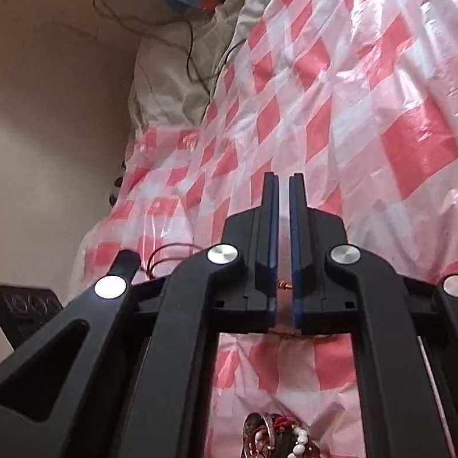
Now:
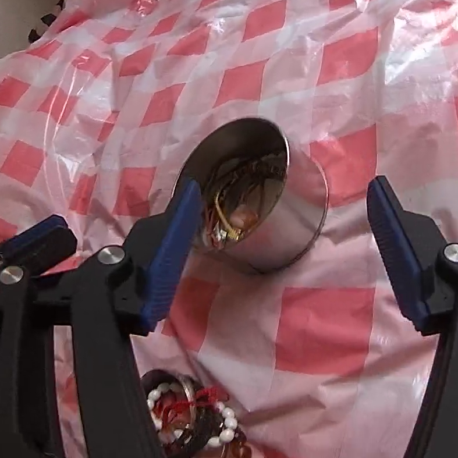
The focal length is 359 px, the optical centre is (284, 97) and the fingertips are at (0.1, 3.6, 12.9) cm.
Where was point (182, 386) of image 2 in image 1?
[264, 421]
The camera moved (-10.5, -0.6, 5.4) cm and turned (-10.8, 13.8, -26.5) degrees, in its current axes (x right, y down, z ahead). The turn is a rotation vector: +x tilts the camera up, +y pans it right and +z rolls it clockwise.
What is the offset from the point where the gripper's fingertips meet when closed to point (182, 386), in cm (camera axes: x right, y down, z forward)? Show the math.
Match in image 1: (264, 421)
Lens distortion: too large to triangulate
Estimated depth ≈ 16.8 cm
Right of the camera ≈ -6.6 cm
Down from the camera ≈ 18.6 cm
From the fingertips = (right, down, depth) - fingertips = (-6.6, 18.6, 16.8) - (0.1, 3.6, 12.9) = (-6.7, 15.0, 3.9) cm
Between the fingers? no
